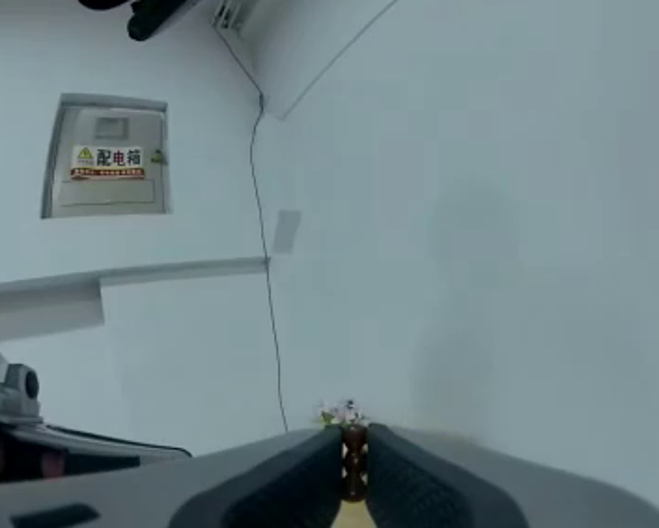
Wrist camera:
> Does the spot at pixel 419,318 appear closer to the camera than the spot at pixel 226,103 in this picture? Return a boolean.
True
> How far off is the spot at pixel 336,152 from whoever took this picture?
106.4 cm
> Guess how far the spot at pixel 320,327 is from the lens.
118.1 cm
